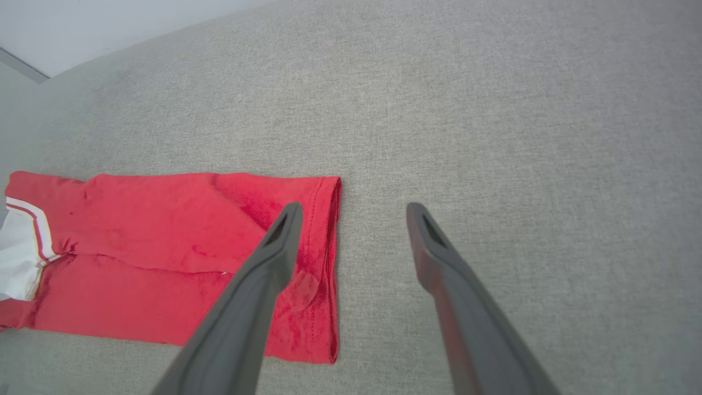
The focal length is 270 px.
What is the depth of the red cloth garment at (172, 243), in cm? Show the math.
Physical size: about 14.5 cm
Edge pixels: (168, 343), (175, 175)
Apparent size = sqrt((175 - 168)^2 + (343 - 175)^2) = 168 px
Depth = focal length * physical size / apparent size = 270 * 14.5 / 168 = 23.3 cm
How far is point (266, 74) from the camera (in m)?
0.294
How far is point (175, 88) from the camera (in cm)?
32.8
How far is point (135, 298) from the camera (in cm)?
23.3
